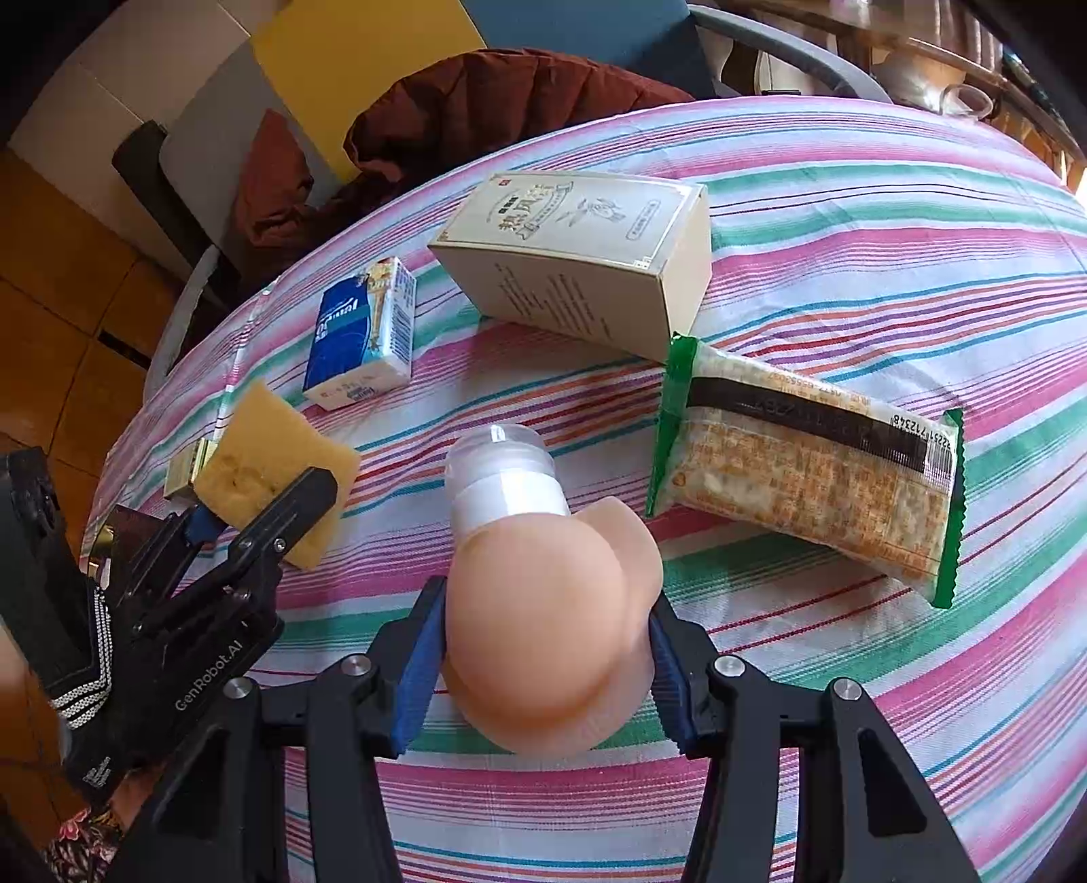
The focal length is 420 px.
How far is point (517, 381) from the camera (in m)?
0.166
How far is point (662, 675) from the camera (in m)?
0.085
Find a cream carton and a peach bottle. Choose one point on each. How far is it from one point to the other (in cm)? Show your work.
Cream carton: pixel (577, 259), depth ≈ 11.5 cm
Peach bottle: pixel (543, 612), depth ≈ 9.1 cm
Offset across the image ≈ 9.7 cm
Depth offset = 11.5 - 9.1 = 2.4 cm
Total distance = √(offset across the image² + depth offset²) = √(9.7² + 2.4²) = 10.0 cm
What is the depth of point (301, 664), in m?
0.154
